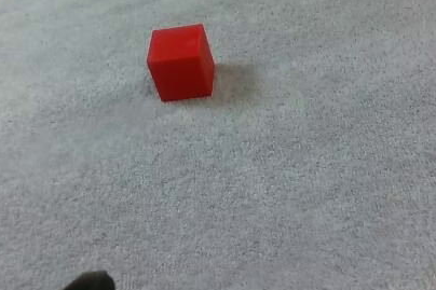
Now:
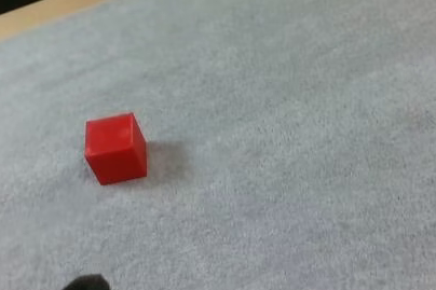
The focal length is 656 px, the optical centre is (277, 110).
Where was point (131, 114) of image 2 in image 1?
[200, 25]
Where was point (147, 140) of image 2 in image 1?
[216, 62]
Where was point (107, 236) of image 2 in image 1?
[161, 150]
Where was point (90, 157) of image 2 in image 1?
[152, 65]
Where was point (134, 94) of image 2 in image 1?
[208, 19]
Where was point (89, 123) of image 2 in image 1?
[155, 32]
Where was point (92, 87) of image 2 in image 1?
[165, 12]
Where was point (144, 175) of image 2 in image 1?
[208, 94]
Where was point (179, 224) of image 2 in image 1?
[240, 144]
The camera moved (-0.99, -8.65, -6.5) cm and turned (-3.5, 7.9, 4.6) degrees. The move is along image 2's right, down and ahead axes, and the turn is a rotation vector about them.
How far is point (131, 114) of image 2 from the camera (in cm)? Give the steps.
Match in image 1: (200, 25)
Lens distortion: small
Corrected for the turn = (200, 25) rotated by (3.5, -7.9, -4.6) degrees = (96, -9)
Disparity in y = -9 - 114 = -123 px
Pixels from centre = -9 - 110 = -119 px
Depth = (focal length · move down - pixels from centre · move ahead) / disparity = (656 · (-8.65) - (-119) · (-6.5)) / (-123) = (-5674.4 - 773.5) / (-123) = -6447.9 / (-123) = 52.4 cm
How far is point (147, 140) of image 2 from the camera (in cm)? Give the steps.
Match in image 1: (216, 62)
Lens distortion: small
Corrected for the turn = (216, 62) rotated by (3.5, -7.9, -4.6) degrees = (117, 29)
Disparity in y = 29 - 140 = -111 px
Pixels from centre = 29 - 110 = -81 px
Depth = (focal length · move down - pixels from centre · move ahead) / disparity = (656 · (-8.65) - (-81) · (-6.5)) / (-111) = (-5674.4 - 526.5) / (-111) = -6200.9 / (-111) = 55.9 cm
